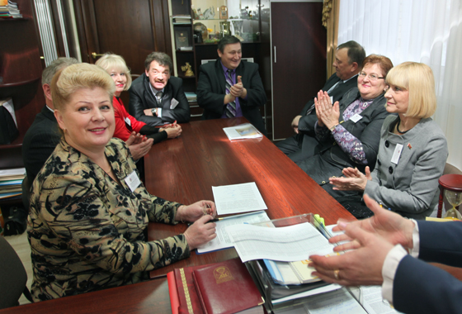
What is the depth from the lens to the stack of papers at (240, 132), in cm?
278.3
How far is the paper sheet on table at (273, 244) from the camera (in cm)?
107.4
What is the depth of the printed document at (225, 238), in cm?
139.6
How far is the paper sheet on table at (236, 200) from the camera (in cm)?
162.6
